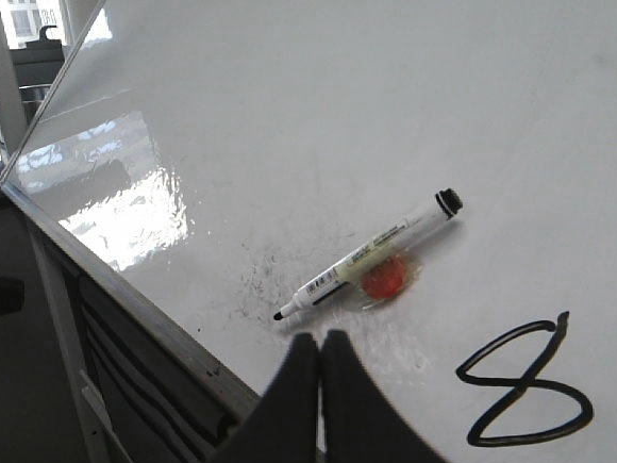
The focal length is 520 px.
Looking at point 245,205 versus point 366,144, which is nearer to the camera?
point 366,144

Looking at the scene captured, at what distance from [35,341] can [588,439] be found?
97.3 centimetres

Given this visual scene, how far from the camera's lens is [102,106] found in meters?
0.683

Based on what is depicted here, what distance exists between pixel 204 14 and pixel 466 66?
1.190 ft

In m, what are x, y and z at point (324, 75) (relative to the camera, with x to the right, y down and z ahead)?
(0.013, -0.124, 0.413)

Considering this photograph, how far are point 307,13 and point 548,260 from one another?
31.2cm

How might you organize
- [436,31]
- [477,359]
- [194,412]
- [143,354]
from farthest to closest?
[143,354] > [194,412] > [436,31] > [477,359]

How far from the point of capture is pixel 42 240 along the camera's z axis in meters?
0.889

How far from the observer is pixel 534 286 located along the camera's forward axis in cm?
25.2

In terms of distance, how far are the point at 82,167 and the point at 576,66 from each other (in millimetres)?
568

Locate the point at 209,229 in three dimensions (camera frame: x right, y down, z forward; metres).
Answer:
(-0.084, -0.002, 0.442)

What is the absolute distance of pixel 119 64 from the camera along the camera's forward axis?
0.692m

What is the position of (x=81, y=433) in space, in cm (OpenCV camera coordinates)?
(-46.1, 41.1, 108.3)

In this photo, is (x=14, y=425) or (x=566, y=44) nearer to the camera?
(x=566, y=44)

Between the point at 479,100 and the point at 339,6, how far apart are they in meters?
0.177

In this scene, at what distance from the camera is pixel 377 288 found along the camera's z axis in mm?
307

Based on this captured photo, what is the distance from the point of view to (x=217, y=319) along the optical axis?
39.4 centimetres

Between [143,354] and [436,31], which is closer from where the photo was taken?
[436,31]

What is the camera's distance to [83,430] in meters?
1.068

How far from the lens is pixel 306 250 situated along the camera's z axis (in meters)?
0.360

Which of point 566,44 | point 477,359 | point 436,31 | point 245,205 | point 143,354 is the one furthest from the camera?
point 143,354

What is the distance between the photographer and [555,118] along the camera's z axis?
27.4 centimetres

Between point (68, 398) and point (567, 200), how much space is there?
41.12 inches
